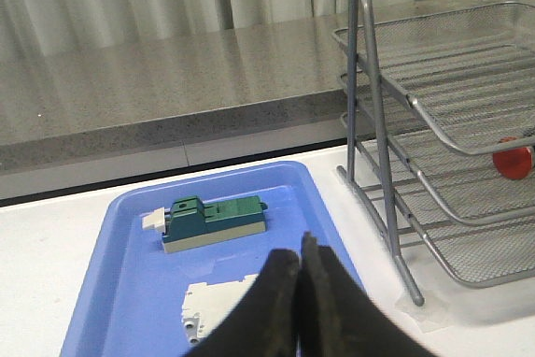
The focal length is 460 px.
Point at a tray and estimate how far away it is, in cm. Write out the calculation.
Location: (125, 333)
Edges: (72, 317), (322, 202)
Apparent span = sqrt((322 - 72)**2 + (317 - 202)**2) = 275 px
True span ~ 28.6 cm
Depth = focal length * true span / apparent span = 460 * 28.6 / 275 = 47.8 cm
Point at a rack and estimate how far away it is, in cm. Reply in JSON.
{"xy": [451, 89], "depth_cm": 48.8}
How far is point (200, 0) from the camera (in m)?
1.132
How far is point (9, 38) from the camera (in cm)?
117.2
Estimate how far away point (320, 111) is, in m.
0.709
